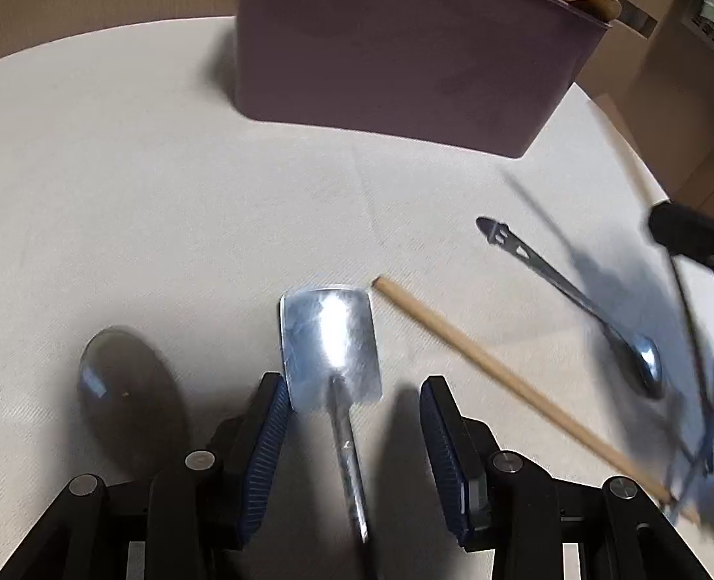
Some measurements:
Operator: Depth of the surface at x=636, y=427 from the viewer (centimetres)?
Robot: approx. 14.7 cm
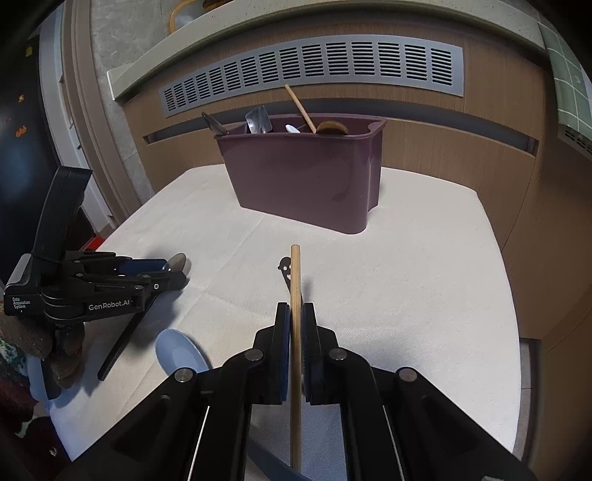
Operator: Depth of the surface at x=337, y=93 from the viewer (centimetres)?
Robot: approx. 27.8 cm
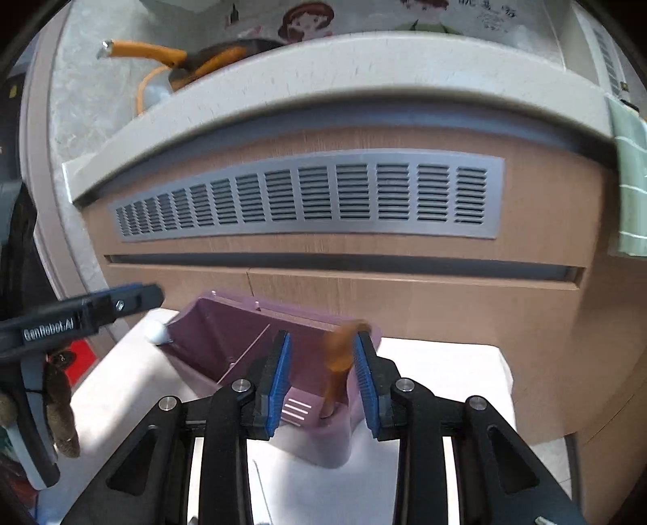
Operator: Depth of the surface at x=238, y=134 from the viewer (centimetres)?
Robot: approx. 22.6 cm
